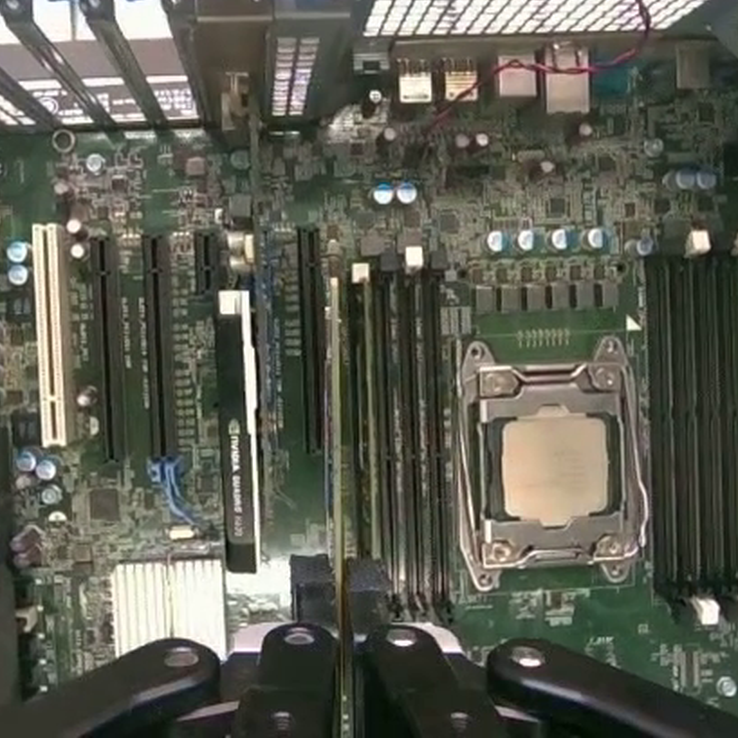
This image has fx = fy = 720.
distance from the square CPU socket at pixel (x=554, y=470) to the black expansion card at pixel (x=240, y=433)?
1. 8.1 centimeters
2. 14.2 centimeters
3. 24.8 centimeters
2

checking depth order, the square CPU socket or the black expansion card nearer the camera?
1. the square CPU socket
2. the black expansion card
2

Could you tell me whether the square CPU socket would fit into a gap 3 centimeters wide?
1. Yes
2. No
2

